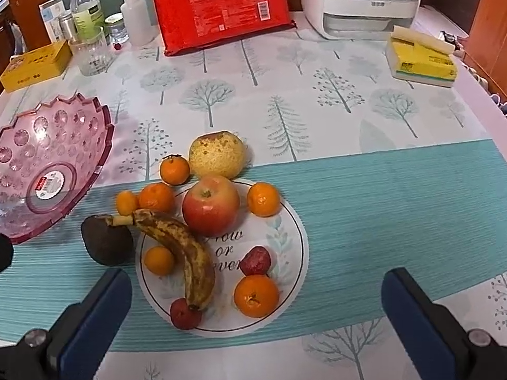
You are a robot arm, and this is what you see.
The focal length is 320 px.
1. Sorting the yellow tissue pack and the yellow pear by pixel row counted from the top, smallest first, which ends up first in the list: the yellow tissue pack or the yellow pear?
The yellow tissue pack
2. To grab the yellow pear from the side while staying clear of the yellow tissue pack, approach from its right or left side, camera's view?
Left
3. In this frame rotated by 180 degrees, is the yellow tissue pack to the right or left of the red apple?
Left
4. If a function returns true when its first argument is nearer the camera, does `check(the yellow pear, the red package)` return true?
Yes
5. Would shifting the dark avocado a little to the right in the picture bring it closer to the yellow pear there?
Yes
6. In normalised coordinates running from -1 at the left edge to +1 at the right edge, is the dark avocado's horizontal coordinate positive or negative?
Negative
